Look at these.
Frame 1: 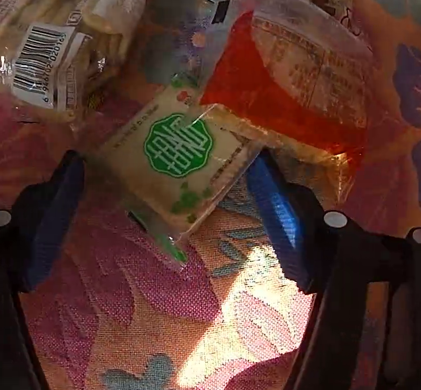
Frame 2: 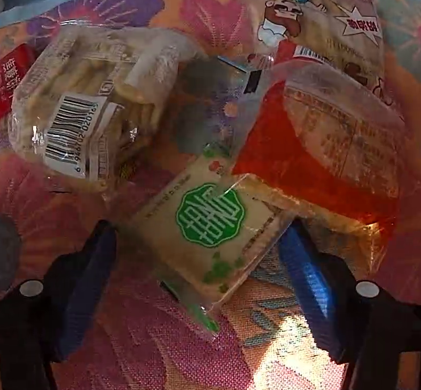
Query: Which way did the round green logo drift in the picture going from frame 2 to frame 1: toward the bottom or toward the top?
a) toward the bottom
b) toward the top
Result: b
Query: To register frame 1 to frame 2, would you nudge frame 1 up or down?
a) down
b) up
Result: a
